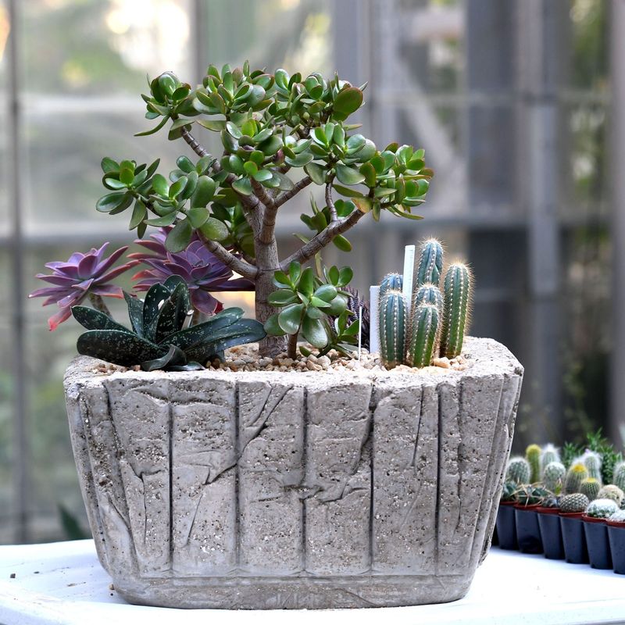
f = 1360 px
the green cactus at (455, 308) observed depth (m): 1.30
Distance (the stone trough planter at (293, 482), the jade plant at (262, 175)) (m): 0.28
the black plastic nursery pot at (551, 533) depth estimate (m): 1.37
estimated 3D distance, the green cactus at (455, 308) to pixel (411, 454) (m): 0.18
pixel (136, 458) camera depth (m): 1.18
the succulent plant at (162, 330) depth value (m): 1.27
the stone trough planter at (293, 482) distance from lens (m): 1.18
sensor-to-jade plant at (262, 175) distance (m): 1.24
